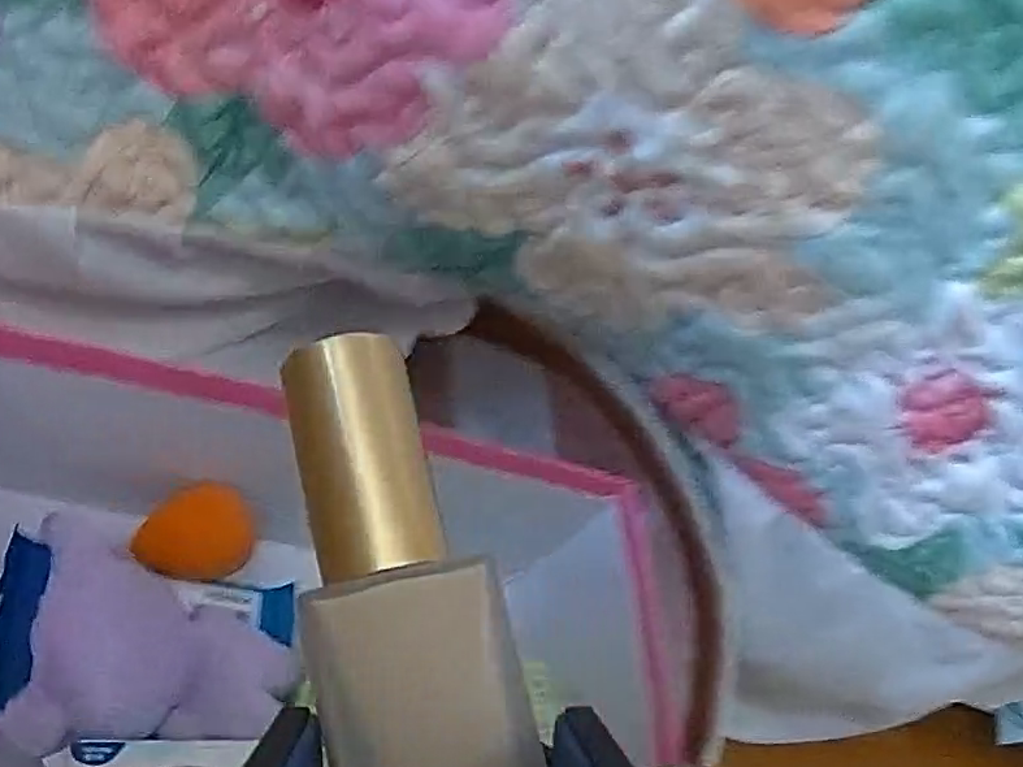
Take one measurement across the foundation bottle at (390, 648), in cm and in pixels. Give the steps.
True span ≈ 3.1 cm
Edge pixels: (307, 670), (507, 619)
Apparent span = sqrt((507 - 307)^2 + (670 - 619)^2) = 206 px
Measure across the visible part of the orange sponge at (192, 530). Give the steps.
True span ≈ 4.0 cm
Edge pixels: (163, 502), (234, 572)
Apparent span = sqrt((234 - 163)^2 + (572 - 502)^2) = 100 px
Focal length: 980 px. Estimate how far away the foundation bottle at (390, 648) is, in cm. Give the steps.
Depth = focal length * true span / apparent span = 980 * 3.1 / 206 = 14.7 cm
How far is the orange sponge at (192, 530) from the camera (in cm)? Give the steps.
Depth = focal length * true span / apparent span = 980 * 4.0 / 100 = 39.2 cm
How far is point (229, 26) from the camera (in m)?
0.308
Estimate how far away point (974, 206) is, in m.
0.268
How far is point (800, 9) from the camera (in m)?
0.227
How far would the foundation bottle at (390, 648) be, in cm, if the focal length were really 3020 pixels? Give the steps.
Depth = focal length * true span / apparent span = 3020 * 3.1 / 206 = 45.4 cm
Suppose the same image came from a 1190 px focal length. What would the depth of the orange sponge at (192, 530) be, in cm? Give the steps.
Depth = focal length * true span / apparent span = 1190 * 4.0 / 100 = 47.6 cm
